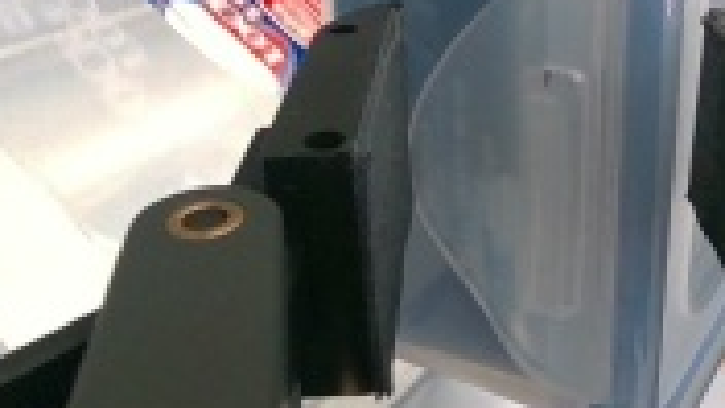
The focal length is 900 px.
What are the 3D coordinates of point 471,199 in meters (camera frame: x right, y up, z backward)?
(0.017, 0.001, -0.136)

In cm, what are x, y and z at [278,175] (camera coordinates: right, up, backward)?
(-0.7, 0.3, -8.2)

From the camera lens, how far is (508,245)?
0.132 meters

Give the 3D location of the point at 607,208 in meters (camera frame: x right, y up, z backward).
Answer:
(0.031, -0.001, -0.109)

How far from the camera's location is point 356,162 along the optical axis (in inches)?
3.20

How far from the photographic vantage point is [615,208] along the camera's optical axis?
108 mm

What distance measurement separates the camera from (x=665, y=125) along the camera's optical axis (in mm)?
104

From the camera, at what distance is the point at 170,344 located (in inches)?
2.50

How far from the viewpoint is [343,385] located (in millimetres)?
91

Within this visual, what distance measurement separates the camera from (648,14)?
0.333 feet

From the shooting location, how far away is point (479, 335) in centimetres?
14.4

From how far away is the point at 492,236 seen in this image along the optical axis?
0.135 m

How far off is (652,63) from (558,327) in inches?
1.74

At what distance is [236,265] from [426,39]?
0.071 metres
